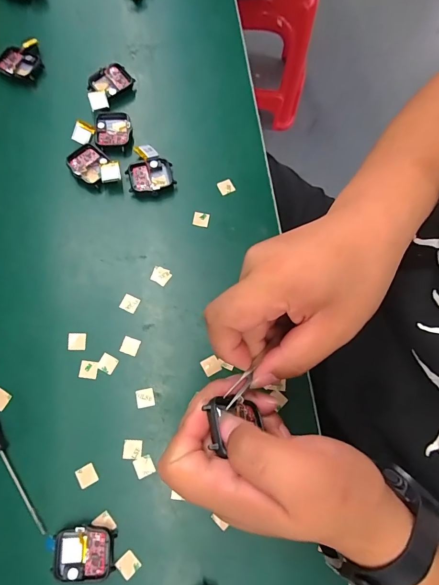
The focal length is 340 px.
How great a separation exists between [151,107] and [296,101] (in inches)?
39.85

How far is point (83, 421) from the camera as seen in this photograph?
11.08 inches

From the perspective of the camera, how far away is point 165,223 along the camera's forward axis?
0.353 m

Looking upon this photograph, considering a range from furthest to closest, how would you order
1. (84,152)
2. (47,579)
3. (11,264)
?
1. (84,152)
2. (11,264)
3. (47,579)

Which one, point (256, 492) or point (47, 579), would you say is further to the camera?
point (47, 579)

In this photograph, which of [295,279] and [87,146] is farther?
[87,146]

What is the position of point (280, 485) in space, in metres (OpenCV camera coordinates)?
(0.029, 0.093, 0.160)

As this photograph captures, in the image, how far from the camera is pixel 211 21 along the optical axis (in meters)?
0.451

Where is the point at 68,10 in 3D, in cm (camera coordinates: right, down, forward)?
(-19.2, -35.4, 44.3)

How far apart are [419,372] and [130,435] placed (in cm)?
22.8

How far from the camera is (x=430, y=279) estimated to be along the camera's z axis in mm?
256

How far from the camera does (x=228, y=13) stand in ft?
1.492

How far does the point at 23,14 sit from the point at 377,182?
467 mm

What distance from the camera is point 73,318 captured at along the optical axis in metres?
0.309

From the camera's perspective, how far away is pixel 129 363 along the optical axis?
302 millimetres

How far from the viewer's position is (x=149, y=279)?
0.331 metres

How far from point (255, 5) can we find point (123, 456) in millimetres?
1179

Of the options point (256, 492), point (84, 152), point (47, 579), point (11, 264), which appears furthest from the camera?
point (84, 152)

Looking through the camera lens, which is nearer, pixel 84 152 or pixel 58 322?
pixel 58 322

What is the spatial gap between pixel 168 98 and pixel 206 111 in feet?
0.152

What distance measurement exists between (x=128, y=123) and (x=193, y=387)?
28.6cm

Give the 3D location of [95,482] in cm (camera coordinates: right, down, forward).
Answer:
(-10.3, 15.8, 26.6)

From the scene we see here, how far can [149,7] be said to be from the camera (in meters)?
0.450
